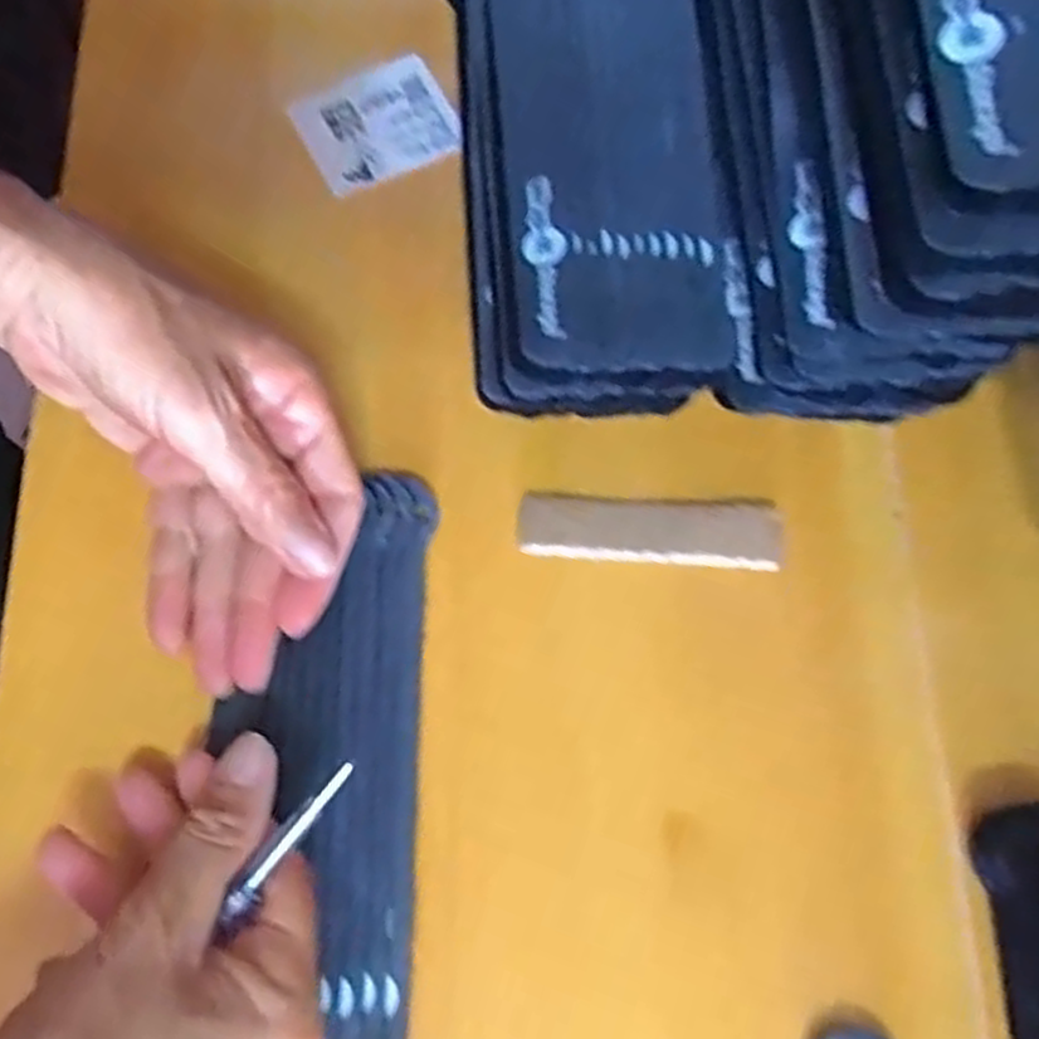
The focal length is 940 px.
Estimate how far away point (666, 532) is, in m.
0.311
